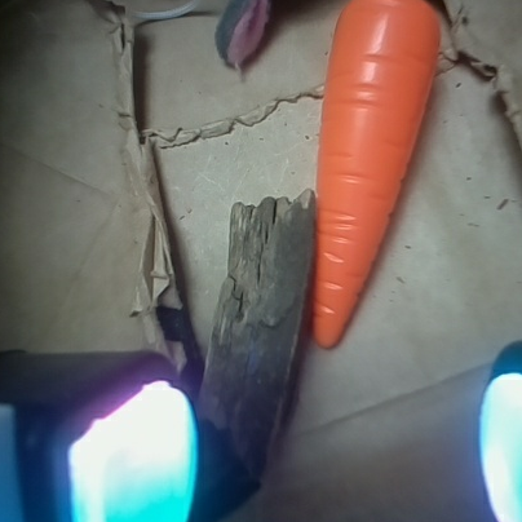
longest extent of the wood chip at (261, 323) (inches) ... 2.6
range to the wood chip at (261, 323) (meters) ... 0.108
